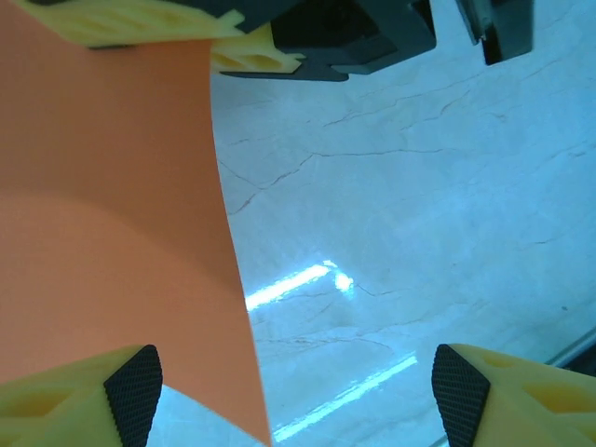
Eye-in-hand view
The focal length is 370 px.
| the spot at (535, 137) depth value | 26.3 cm |
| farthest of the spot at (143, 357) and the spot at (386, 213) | the spot at (386, 213) |
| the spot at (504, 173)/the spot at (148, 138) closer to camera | the spot at (148, 138) |
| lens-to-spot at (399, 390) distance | 26.2 cm |
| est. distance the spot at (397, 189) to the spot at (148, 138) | 14.5 cm |
